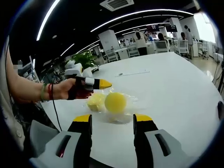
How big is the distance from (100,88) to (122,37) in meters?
6.635

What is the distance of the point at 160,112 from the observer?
0.209 meters

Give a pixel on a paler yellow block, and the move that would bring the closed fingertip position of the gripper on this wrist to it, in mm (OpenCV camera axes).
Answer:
[95,101], offset (-96, 39, 223)

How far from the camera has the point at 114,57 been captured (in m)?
3.378

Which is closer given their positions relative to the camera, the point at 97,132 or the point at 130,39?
the point at 97,132

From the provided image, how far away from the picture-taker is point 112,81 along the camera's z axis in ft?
1.887

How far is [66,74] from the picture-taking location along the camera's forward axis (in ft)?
0.783

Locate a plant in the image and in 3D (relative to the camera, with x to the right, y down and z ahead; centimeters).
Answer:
(84, 59), at (-32.1, -26.1, 76.9)

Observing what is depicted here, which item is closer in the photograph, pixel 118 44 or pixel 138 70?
pixel 138 70

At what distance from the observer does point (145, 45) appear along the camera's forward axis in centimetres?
231.0

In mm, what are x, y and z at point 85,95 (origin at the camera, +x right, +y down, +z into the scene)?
(-105, 51, 269)

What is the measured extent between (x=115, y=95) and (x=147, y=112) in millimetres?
139

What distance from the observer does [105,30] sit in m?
4.811

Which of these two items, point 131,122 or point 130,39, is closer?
point 131,122

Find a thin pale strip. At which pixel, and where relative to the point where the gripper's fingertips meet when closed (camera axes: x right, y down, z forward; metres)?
[133, 73], offset (0.154, -0.127, 0.443)

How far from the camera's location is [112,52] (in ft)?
10.878

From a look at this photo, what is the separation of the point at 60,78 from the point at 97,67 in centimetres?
561.5

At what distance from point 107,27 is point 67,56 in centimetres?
400.0

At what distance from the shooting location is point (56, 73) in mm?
4778

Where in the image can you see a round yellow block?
(115, 102)

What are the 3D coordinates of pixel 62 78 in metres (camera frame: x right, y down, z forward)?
(-4.130, -0.305, 5.099)
